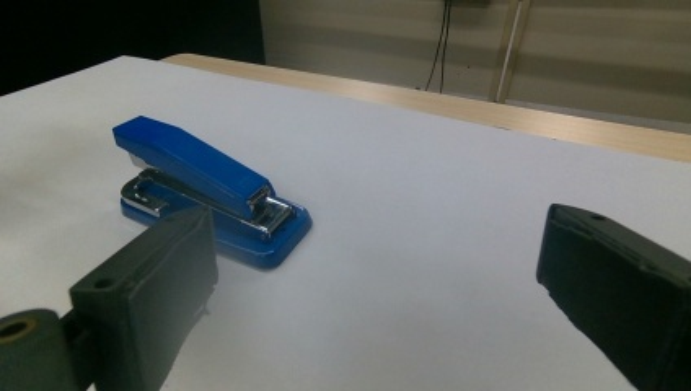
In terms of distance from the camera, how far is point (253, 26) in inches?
48.26

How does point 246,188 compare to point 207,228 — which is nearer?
point 207,228

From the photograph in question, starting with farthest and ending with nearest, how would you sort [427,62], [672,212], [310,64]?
[310,64]
[427,62]
[672,212]

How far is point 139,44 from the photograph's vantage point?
34.67 inches

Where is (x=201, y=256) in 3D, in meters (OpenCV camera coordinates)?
(-0.034, 0.014, 0.083)

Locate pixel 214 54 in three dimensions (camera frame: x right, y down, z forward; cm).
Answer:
(-40.9, -44.0, 110.4)

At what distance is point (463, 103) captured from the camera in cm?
41.3

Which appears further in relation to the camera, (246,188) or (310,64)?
(310,64)

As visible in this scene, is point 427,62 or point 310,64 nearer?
point 427,62

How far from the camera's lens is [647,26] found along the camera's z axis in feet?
3.533

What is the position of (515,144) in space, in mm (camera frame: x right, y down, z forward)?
(143, -43, 295)

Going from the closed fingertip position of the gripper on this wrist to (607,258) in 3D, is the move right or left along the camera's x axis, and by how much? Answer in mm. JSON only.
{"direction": "right", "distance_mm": 45}

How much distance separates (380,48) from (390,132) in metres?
1.211

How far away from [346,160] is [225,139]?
0.384 ft

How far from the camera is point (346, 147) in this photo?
0.302 meters

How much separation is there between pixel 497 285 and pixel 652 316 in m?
0.128

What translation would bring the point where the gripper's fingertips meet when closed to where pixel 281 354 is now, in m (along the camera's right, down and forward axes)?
(-0.038, 0.067, 0.050)

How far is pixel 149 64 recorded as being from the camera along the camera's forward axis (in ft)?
1.641

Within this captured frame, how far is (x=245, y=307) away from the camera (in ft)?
0.600

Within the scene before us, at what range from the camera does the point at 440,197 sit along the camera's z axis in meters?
0.245

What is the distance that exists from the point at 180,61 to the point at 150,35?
44.7 centimetres

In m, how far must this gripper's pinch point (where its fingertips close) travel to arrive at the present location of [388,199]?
0.136

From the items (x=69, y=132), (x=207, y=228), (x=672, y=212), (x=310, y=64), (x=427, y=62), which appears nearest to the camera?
(x=207, y=228)

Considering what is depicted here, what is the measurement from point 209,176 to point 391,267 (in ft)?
0.380

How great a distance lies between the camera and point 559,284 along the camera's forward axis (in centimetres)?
8.6

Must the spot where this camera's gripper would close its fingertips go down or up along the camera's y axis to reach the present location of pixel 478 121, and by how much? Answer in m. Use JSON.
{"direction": "up", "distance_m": 0.085}
